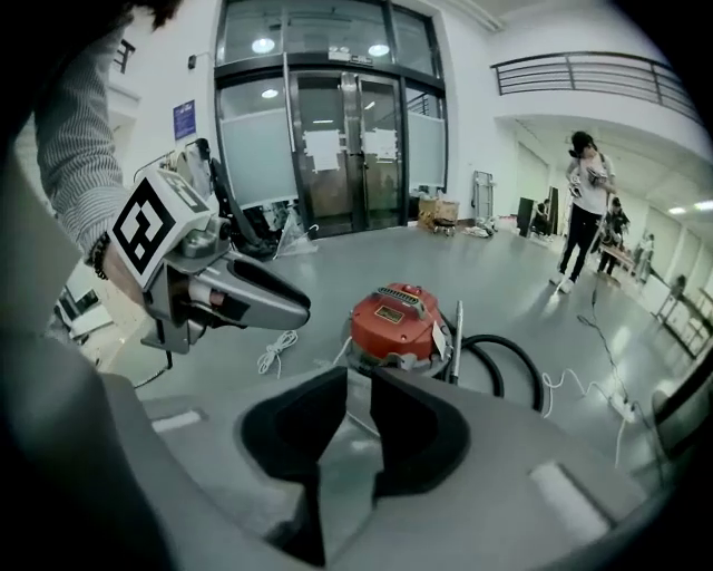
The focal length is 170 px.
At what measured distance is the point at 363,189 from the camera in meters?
2.27

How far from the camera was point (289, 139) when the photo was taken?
1.66 m

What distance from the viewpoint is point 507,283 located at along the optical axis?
117.8 centimetres

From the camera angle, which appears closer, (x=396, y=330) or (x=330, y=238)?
(x=396, y=330)

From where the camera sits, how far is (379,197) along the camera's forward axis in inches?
94.84

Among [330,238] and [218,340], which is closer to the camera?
[218,340]

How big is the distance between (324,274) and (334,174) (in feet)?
5.04

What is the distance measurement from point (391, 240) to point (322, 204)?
1088 millimetres

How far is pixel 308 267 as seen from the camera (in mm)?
1626

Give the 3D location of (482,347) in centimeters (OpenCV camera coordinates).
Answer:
(63.7, 32.1, 71.3)

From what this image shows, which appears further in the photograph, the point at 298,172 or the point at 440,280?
the point at 298,172

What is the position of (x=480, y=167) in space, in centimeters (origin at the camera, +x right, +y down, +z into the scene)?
(230.7, -218.5, 236.2)

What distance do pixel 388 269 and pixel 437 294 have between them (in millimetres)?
508

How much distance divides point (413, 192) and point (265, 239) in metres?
2.46

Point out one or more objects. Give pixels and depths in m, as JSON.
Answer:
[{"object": "vacuum cleaner", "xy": [400, 325], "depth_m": 0.359}]

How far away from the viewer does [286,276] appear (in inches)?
59.44

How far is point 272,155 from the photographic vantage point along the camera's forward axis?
1695 millimetres

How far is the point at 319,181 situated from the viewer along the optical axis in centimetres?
203.8
